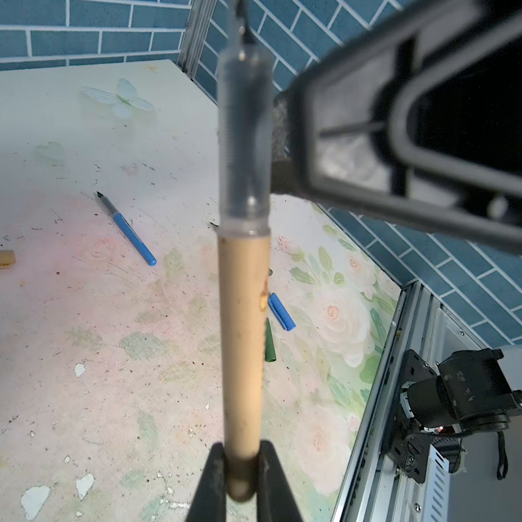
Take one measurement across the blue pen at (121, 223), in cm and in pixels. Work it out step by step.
Real size: about 12.4 cm
Endpoints: (97, 192), (154, 265)
Size in pixels = sqrt((154 - 97)^2 + (265 - 192)^2) = 93 px
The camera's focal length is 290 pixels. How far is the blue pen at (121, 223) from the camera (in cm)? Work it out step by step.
Distance from the camera = focal length * real size / size in pixels = 290 * 12.4 / 93 = 38.7 cm
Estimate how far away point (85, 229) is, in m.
0.365
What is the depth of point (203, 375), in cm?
34.3
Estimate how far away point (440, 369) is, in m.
0.401
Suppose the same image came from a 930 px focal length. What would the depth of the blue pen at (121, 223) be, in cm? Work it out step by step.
Distance from the camera = focal length * real size / size in pixels = 930 * 12.4 / 93 = 124.0 cm
